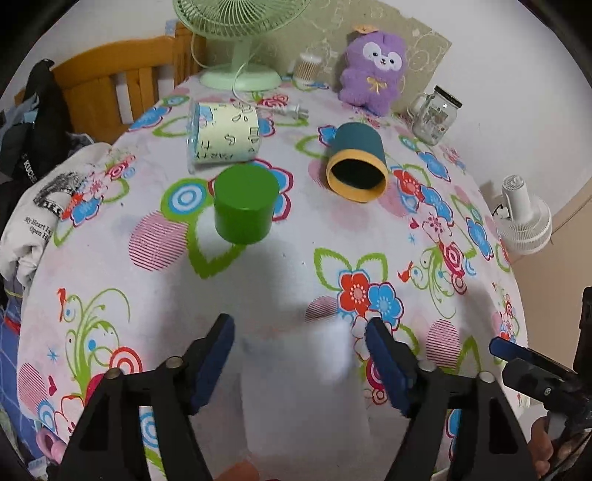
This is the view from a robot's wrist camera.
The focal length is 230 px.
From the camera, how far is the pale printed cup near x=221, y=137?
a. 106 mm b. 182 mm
b. 182 mm

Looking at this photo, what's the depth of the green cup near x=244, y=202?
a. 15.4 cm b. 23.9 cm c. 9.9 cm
a. 15.4 cm

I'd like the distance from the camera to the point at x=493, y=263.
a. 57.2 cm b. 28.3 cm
b. 28.3 cm

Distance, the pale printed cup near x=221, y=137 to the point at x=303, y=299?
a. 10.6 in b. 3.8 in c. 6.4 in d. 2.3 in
c. 6.4 in

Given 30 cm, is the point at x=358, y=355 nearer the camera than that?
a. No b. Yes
b. Yes

